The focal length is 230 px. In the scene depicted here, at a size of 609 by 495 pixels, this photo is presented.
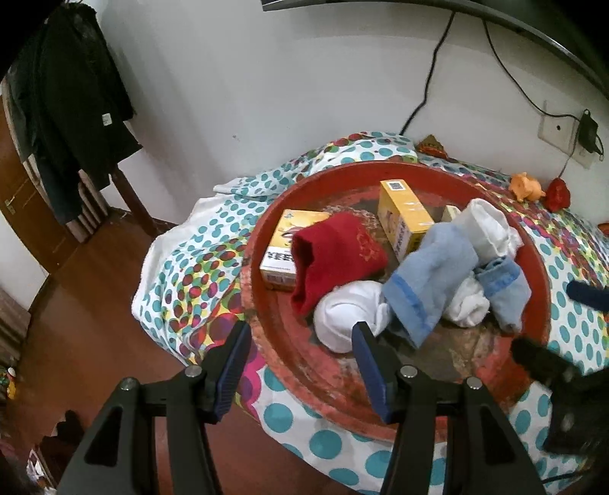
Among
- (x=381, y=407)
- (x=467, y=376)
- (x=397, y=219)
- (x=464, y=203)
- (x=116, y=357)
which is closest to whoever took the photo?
(x=381, y=407)

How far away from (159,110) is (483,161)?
971 mm

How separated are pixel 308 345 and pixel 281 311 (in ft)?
0.14

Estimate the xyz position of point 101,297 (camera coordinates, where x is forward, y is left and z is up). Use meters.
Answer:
(1.100, 1.302, -0.224)

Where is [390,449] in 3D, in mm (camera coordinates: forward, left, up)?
(121, -66, -137)

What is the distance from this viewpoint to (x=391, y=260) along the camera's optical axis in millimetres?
232

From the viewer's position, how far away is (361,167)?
0.971 ft

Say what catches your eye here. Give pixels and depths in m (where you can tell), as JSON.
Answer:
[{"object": "flat yellow box", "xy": [284, 251], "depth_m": 0.216}, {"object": "white sock ball", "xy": [346, 316], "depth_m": 0.148}, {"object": "red sock", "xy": [335, 255], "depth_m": 0.165}, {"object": "round red tray", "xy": [361, 415]}, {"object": "polka-dot cloth", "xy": [198, 267], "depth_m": 0.401}, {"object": "orange toy", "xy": [527, 187]}]

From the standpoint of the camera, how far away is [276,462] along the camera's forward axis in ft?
1.86

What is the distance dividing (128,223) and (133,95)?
1.32 metres

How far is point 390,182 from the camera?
235 mm

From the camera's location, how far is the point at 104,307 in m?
1.04

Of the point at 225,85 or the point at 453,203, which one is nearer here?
the point at 453,203

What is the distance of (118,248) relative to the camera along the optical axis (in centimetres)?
138.0

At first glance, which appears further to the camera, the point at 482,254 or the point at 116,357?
the point at 116,357

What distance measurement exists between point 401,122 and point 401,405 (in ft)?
1.57

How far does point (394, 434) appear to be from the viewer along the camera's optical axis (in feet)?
0.34

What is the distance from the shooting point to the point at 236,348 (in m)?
0.09
